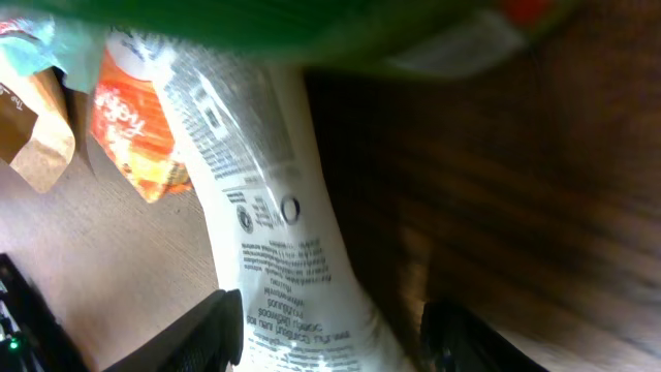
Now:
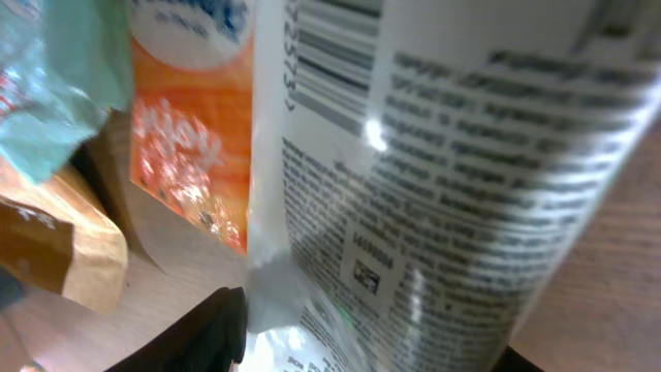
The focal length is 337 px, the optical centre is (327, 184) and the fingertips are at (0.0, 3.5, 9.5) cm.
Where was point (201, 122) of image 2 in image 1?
[134, 107]
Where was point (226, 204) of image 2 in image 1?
[141, 161]
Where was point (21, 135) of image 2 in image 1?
[19, 46]
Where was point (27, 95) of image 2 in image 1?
[33, 33]
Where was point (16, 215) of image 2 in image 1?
out of view
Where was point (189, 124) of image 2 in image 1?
[127, 107]
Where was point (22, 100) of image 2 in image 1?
[28, 32]
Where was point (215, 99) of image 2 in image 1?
[143, 96]
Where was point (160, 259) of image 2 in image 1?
[97, 169]
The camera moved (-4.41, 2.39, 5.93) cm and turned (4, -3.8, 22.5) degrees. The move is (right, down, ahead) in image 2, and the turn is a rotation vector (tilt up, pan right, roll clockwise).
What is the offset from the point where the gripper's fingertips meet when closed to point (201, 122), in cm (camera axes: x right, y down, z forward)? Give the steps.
Same point in image 1: (134, 107)
Lens distortion: small
Without the rotation = (134, 107) rotated by (-4, 3.8, -22.5) degrees = (154, 205)
Parallax in y = 205 - 122 = 83 px
Pixels from centre = 205 - 184 = 21 px
Depth = (focal length * move down - pixels from centre * move ahead) / parallax = (337 * 2.39 - 21 * 5.93) / 83 = (805.43 - 124.53) / 83 = 680.9 / 83 = 8.2 cm
Right of the camera = (x - centre x) * depth / focal length = (201 - 327) * 8.2 / 337 = -3.1 cm
Down from the camera = (y - centre y) * depth / focal length = (122 - 184) * 8.2 / 337 = -1.5 cm
Offset = (right, down, depth) - fingertips = (-3.1, -1.5, 8.2) - (0.0, 3.5, 9.5) = (-3.1, -5.0, -1.3) cm
Would the fingertips close on that exact spot? no
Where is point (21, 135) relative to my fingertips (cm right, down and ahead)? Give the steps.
Same point in image 1: (19, 46)
Lens distortion: small
Without the rotation = (19, 46) rotated by (-4, 3.8, -22.5) degrees = (39, 193)
Parallax in y = 193 - 135 = 58 px
Pixels from centre = 193 - 184 = 9 px
Depth = (focal length * move down - pixels from centre * move ahead) / parallax = (337 * 2.39 - 9 * 5.93) / 58 = (805.43 - 53.37) / 58 = 752.06 / 58 = 13.0 cm
Right of the camera ≈ -12.0 cm
Down from the camera ≈ -1.9 cm
Offset = (right, down, depth) - fingertips = (-12.0, -1.9, 13.0) - (0.0, 3.5, 9.5) = (-12.0, -5.4, 3.5) cm
Would the fingertips close on that exact spot? no
